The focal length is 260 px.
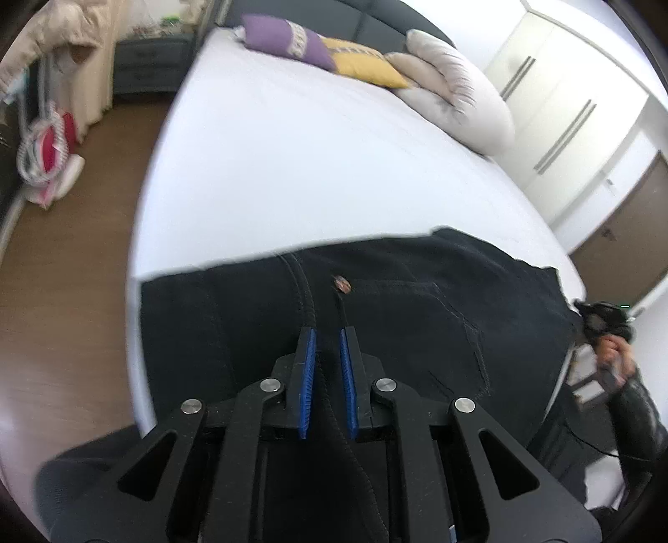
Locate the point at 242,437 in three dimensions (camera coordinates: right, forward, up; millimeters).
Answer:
(-22, 54, -42)

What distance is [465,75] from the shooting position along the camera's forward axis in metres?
0.88

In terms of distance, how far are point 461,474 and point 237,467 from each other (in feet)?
0.19

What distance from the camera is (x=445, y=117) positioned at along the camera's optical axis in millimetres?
1051

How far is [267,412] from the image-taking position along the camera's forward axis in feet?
0.23

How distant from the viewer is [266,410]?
7.0 cm

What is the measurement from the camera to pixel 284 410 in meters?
0.07

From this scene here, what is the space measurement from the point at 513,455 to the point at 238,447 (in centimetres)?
7.2

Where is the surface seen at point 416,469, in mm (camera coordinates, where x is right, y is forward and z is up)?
(20, 44, -45)

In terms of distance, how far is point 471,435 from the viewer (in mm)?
53

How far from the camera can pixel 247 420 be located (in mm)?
60

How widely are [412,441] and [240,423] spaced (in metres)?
0.04

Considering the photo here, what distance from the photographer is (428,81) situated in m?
1.08

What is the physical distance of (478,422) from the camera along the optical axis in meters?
0.06

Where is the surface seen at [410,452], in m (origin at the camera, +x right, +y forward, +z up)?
(0.020, 0.049, -0.044)
